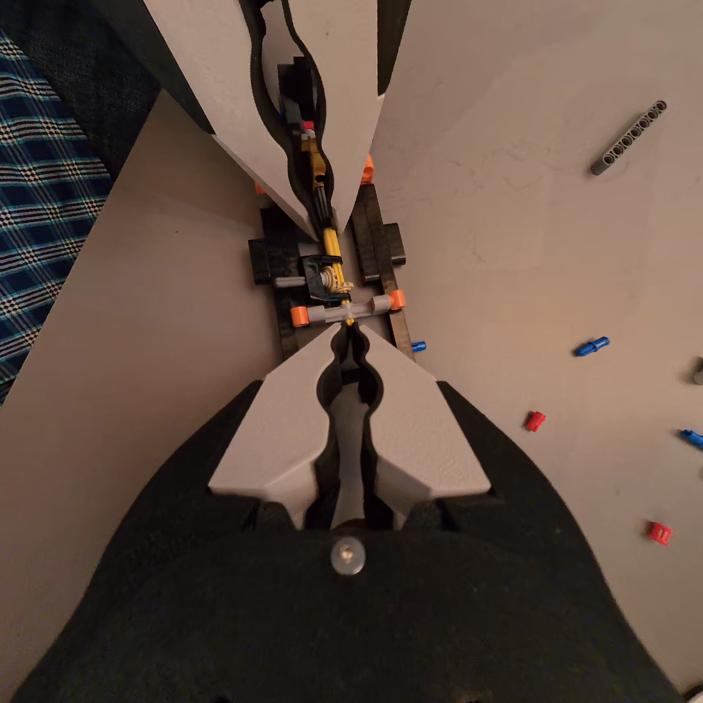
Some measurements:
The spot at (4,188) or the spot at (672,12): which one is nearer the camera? The spot at (4,188)
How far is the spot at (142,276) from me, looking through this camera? 0.155 m
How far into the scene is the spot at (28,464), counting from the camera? 0.142 m
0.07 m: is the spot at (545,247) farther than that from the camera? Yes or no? Yes
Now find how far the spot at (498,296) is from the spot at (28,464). 0.251 m
